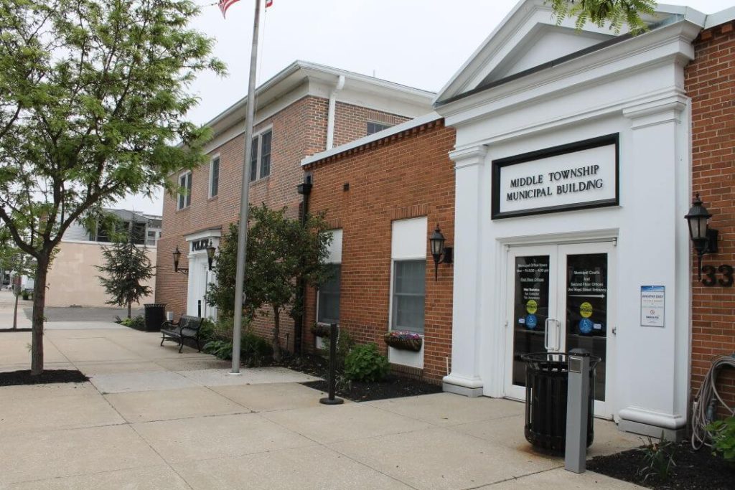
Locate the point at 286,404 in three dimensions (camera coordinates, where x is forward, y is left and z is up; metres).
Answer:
(8.00, 1.07, -2.11)

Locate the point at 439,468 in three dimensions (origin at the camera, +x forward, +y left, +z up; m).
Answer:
(5.30, -0.63, -1.96)

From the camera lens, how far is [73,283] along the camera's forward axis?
127 ft

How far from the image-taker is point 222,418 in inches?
281

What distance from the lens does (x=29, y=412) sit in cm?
724

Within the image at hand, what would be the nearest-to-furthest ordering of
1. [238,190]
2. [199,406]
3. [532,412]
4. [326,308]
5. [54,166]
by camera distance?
1. [532,412]
2. [199,406]
3. [54,166]
4. [326,308]
5. [238,190]

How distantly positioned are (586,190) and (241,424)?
4.98 meters

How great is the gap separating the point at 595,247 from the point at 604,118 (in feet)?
5.12

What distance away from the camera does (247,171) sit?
35.4 feet

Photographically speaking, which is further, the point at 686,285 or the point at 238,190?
the point at 238,190

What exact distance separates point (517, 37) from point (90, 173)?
652 centimetres

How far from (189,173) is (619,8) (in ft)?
61.3

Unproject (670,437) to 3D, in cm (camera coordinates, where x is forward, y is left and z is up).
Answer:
(619, -310, -196)

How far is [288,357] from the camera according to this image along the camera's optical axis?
12.7 meters

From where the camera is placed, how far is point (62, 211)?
1007cm

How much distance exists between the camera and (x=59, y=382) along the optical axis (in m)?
9.41

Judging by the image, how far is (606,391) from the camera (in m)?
7.17

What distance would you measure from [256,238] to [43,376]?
421 centimetres

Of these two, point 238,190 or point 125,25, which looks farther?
point 238,190

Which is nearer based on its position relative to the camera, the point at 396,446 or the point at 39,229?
the point at 396,446

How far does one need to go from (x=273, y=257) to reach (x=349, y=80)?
4.87m

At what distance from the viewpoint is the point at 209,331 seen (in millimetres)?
15289

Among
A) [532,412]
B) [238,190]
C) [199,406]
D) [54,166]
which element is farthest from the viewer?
[238,190]
